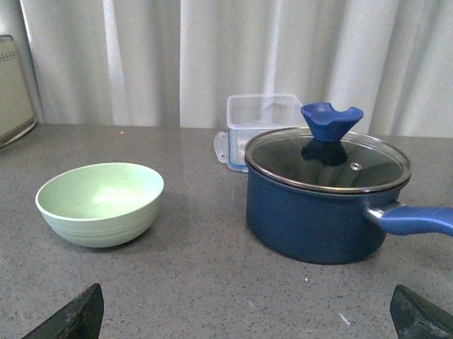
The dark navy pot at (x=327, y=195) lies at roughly 30.6cm from the camera.
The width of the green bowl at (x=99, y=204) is 12.2cm.
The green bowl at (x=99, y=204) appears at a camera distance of 43.0cm.
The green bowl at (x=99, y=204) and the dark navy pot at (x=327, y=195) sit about 26.9cm from each other.
